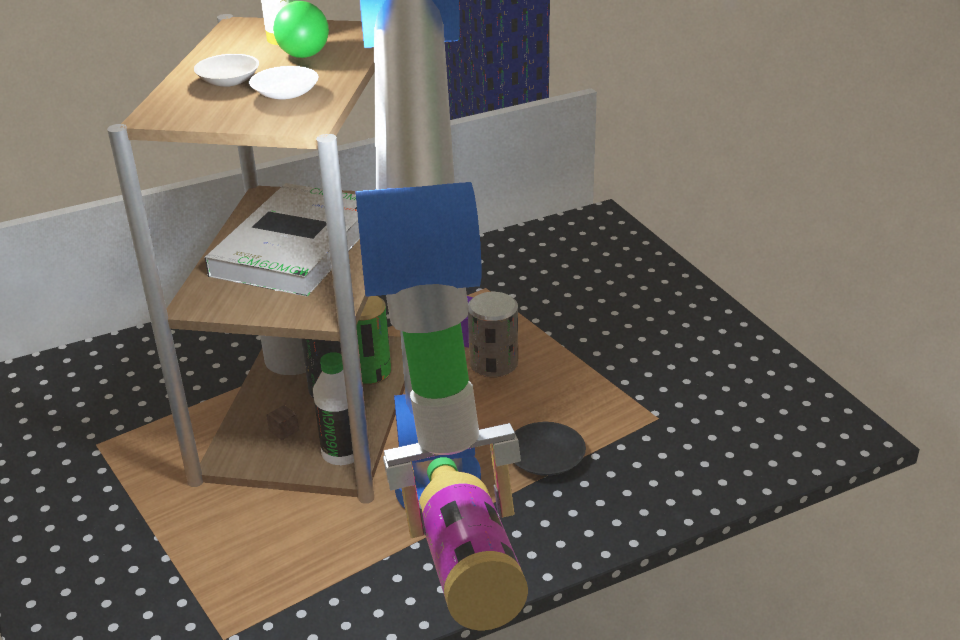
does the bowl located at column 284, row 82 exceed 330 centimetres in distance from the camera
no

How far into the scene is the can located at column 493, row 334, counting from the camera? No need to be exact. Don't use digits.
one hundred sixty-eight centimetres

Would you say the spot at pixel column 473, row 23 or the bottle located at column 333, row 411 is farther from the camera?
the spot at pixel column 473, row 23

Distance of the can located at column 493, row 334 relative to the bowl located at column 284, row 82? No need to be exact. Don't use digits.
fifty-one centimetres

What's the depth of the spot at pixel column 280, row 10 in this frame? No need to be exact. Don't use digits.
one hundred thirty-eight centimetres

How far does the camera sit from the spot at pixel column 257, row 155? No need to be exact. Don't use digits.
three hundred seventy-two centimetres

